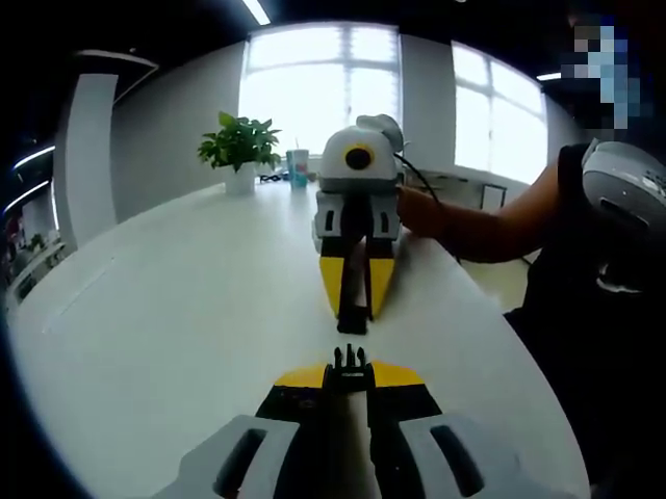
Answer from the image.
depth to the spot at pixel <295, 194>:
702 mm.
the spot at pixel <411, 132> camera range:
1929 mm.
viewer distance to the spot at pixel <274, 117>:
1894 mm.
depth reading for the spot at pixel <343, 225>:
202 mm.
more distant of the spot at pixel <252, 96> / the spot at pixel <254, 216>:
The spot at pixel <252, 96>.
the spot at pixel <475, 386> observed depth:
108 mm.
